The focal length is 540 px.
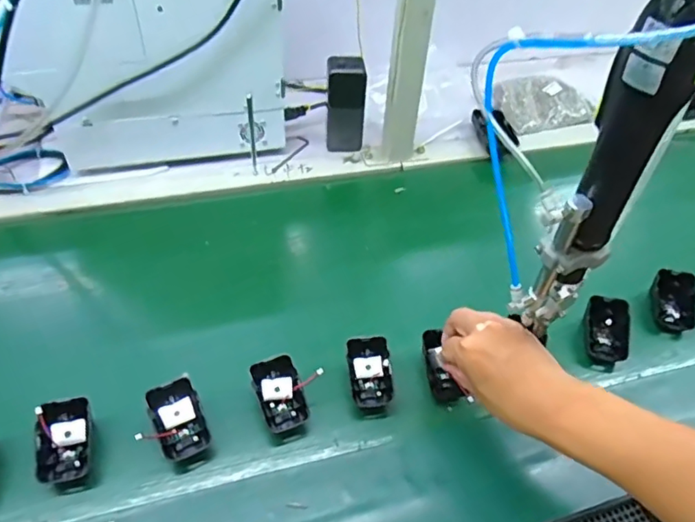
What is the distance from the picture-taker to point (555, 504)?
1.624 ft

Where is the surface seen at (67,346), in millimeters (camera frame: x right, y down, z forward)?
(-382, 117, 743)

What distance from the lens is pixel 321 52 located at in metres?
0.963

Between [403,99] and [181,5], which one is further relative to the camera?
[403,99]

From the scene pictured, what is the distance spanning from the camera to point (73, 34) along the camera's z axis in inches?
24.03

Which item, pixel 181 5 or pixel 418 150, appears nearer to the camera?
pixel 181 5

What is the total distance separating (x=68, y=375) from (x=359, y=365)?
0.430 metres

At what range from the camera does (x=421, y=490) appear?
0.487 metres

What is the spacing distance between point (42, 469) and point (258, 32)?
53.0 cm

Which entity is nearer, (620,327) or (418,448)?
(418,448)

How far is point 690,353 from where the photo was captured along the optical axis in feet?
1.986

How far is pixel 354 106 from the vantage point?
30.65 inches

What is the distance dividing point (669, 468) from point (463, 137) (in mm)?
591

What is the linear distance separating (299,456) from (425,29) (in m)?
0.517

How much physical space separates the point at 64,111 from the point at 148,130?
10.5 cm

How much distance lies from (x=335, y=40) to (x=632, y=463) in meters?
0.805

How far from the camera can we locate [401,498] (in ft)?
1.581

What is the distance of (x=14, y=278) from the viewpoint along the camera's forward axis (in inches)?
28.11

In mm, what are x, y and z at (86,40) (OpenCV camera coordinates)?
(-298, -251, 620)

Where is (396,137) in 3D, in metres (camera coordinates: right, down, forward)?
(0.072, -0.180, 0.788)

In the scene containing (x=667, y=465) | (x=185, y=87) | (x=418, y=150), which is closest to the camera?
(x=667, y=465)

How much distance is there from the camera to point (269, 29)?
67.8cm

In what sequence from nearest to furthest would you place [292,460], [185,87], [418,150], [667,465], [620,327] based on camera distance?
[667,465], [292,460], [620,327], [185,87], [418,150]
